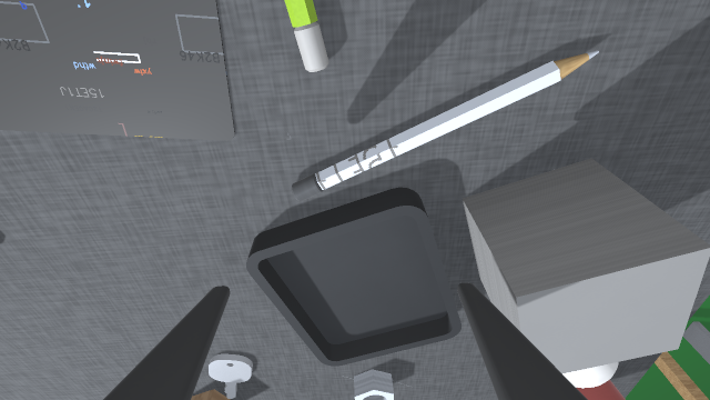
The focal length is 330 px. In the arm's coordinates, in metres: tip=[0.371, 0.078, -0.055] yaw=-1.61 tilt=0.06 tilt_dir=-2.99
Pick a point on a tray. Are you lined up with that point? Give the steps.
Tray: pixel (358, 278)
Going straight down, the gripper lands at: (343, 233)
Offset right in the image ≈ 0.008 m
Offset up in the image ≈ -0.039 m
Image right, in the arm's axes = (cos(yaw), sin(yaw)) = (cos(-1.61), sin(-1.61)) = (-0.039, -0.999)
Image up, in the arm's axes = (-sin(yaw), cos(yaw)) = (0.999, -0.039)
Move = offset right × image right + offset up × image up = 0.008 × (-0.039, -0.999) + (-0.039) × (0.999, -0.039) = (-0.039, -0.006) m
Target = tip + move = (0.371, 0.078) + (-0.039, -0.006) = (0.332, 0.072) m
Distance to move = √((-0.039)² + (-0.006)²) = 0.039 m
Lined up (within 0.02 m)? 0.039 ≥ 0.02, so no
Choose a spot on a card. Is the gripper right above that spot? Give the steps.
Card: pixel (114, 68)
Going straight down, the gripper lands at: (343, 233)
Offset right in the image ≈ -0.075 m
Offset up in the image ≈ 0.062 m
Image right, in the arm's axes = (cos(yaw), sin(yaw)) = (cos(-1.61), sin(-1.61)) = (-0.039, -0.999)
Image up, in the arm's axes = (-sin(yaw), cos(yaw)) = (0.999, -0.039)
Move = offset right × image right + offset up × image up = -0.075 × (-0.039, -0.999) + 0.062 × (0.999, -0.039) = (0.065, 0.073) m
Target = tip + move = (0.371, 0.078) + (0.065, 0.073) = (0.436, 0.151) m
Distance to move = √(0.065² + 0.073²) = 0.098 m
Lined up (within 0.02 m)? 0.098 ≥ 0.02, so no
